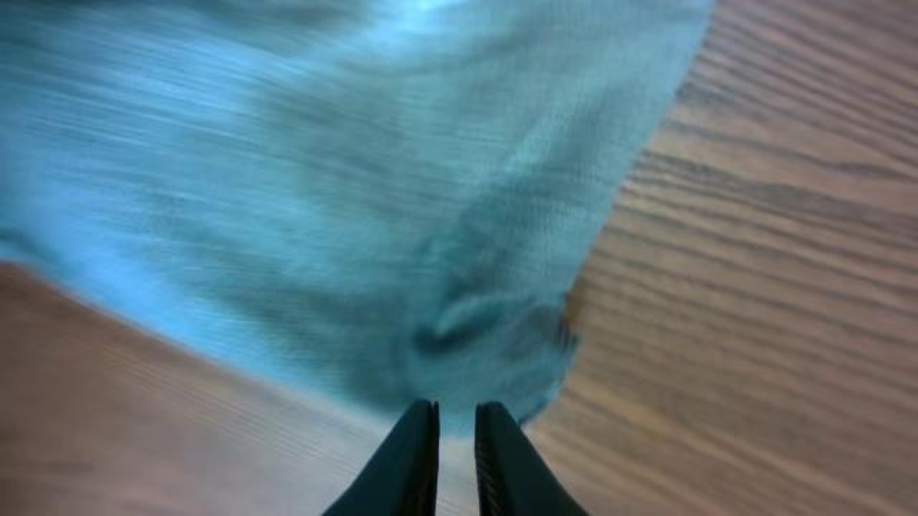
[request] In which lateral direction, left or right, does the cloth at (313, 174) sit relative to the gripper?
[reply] Left.
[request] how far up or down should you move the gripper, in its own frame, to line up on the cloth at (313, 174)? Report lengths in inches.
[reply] 0.9 inches up.
